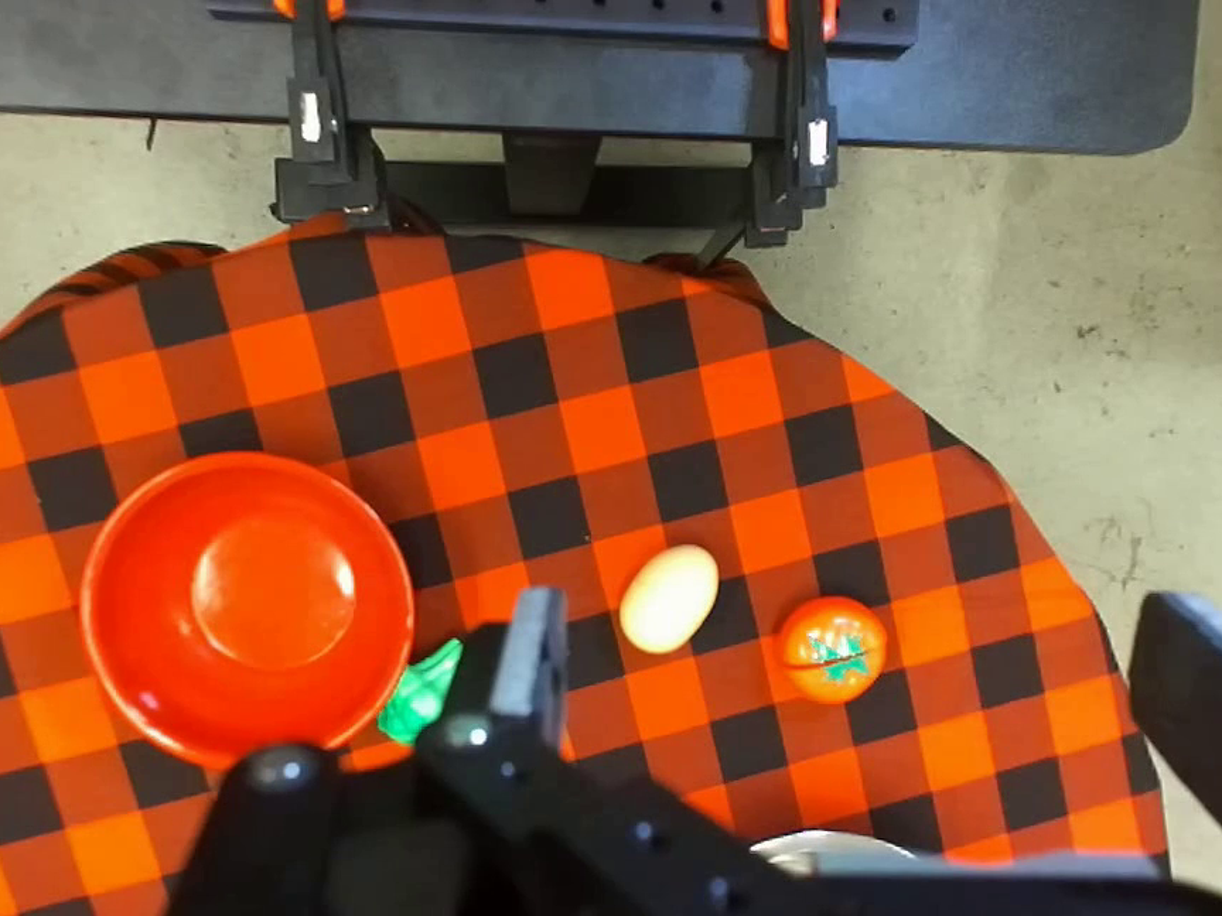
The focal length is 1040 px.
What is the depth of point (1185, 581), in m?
1.459
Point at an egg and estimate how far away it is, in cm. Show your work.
Location: (669, 595)
Edge pixels: (634, 645), (705, 550)
Size in the image = √((705 − 634)² + (645 − 550)²) = 119 px
Physical size ≈ 6.6 cm
Depth = focal length × physical size / size in the image = 1040 × 6.6 / 119 = 57.7 cm
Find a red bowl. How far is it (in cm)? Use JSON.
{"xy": [248, 595], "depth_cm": 57.5}
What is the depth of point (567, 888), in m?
0.093
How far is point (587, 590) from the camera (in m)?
0.602
